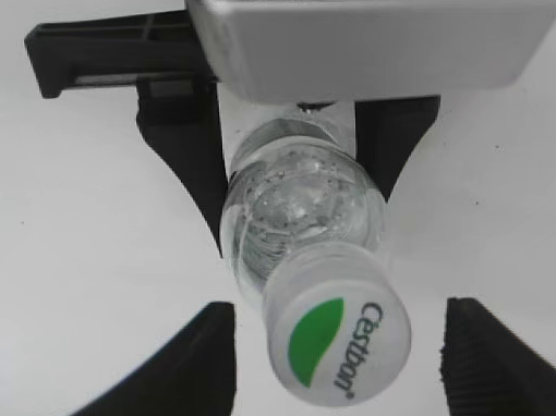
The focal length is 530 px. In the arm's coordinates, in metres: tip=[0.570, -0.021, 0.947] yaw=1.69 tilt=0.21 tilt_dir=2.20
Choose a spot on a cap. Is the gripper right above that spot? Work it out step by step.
Cap: at (337, 340)
Spot straight below the gripper: (344, 341)
Gap right in the image ≈ -0.003 m
Gap up in the image ≈ 0.005 m
Image right, in the arm's axes = (cos(yaw), sin(yaw)) = (cos(1.69), sin(1.69)) = (-0.119, 0.993)
Image up, in the arm's axes = (-sin(yaw), cos(yaw)) = (-0.993, -0.119)
Move = gap right × image right + gap up × image up = -0.003 × (-0.119, 0.993) + 0.005 × (-0.993, -0.119) = (-0.005, -0.004) m
New position = tip + move = (0.570, -0.021) + (-0.005, -0.004) = (0.565, -0.025) m
Length of the move = √((-0.005)² + (-0.004)²) = 0.006 m
Lined up (within 0.02 m)? 0.006 < 0.02, so yes
